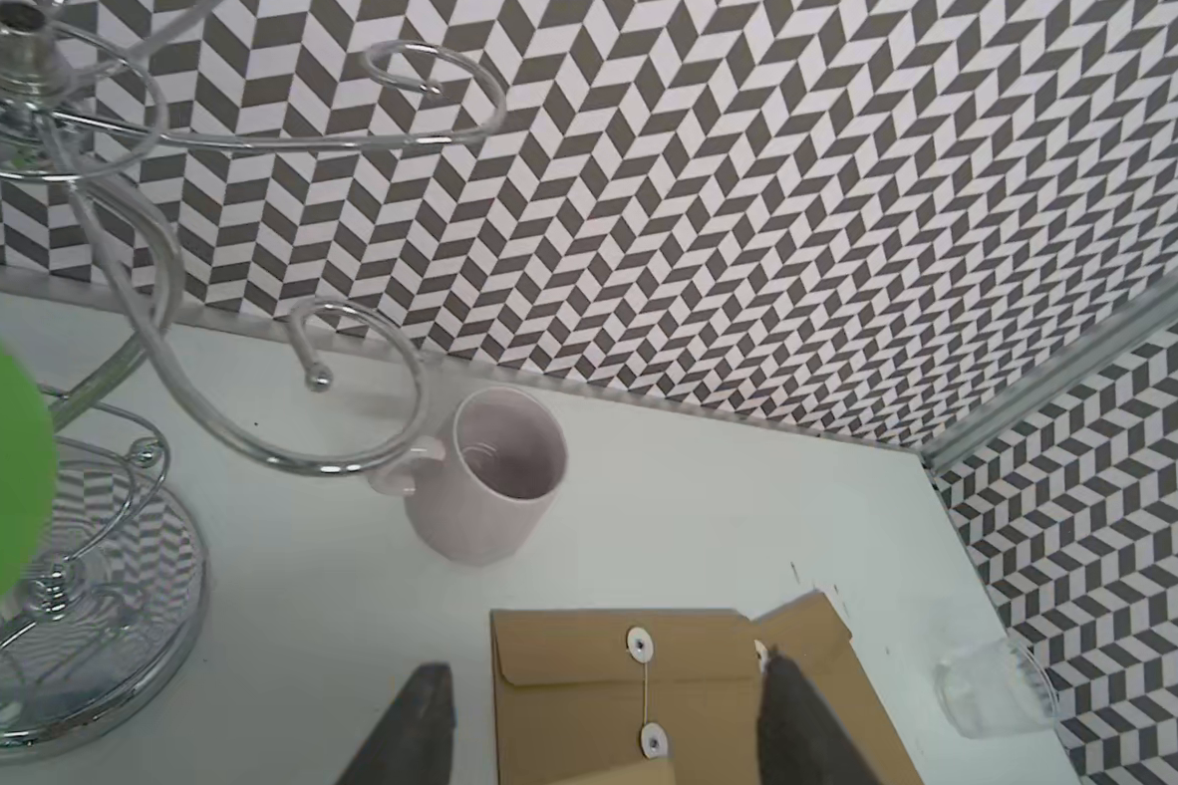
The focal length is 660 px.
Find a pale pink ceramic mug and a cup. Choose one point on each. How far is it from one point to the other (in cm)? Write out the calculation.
Pale pink ceramic mug: at (477, 482), depth: about 45.5 cm
Cup: at (996, 689), depth: about 63.3 cm
Offset in the image plane: about 51.6 cm
Depth offset = 63.3 - 45.5 = 17.8 cm
Total distance = sqrt(offset in the image plane^2 + depth offset^2) = sqrt(51.6^2 + 17.8^2) = 54.6 cm
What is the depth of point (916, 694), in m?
0.652
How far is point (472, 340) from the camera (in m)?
0.634
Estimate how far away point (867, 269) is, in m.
0.640
